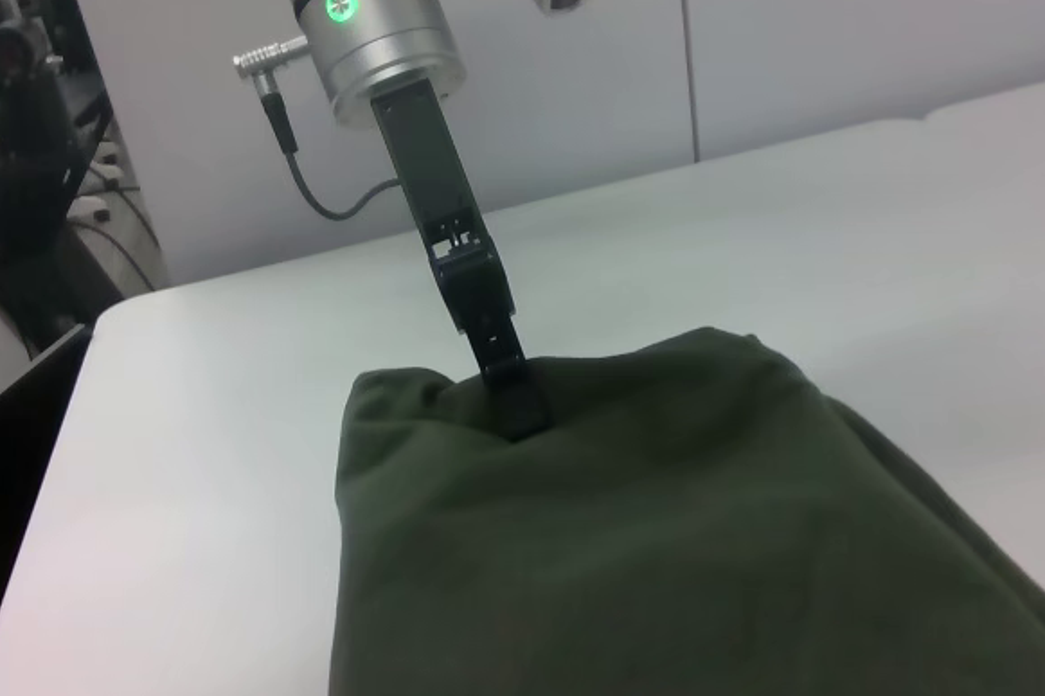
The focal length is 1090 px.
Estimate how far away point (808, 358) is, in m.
0.500
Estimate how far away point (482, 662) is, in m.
0.344
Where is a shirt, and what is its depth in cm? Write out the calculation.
Location: (678, 569)
Edges: (342, 554), (1006, 554)
Apparent size = 1006 - 342 = 664 px
Real size: about 22.5 cm
Distance = focal length * real size / apparent size = 1090 * 22.5 / 664 = 36.9 cm
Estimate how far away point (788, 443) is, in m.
0.424
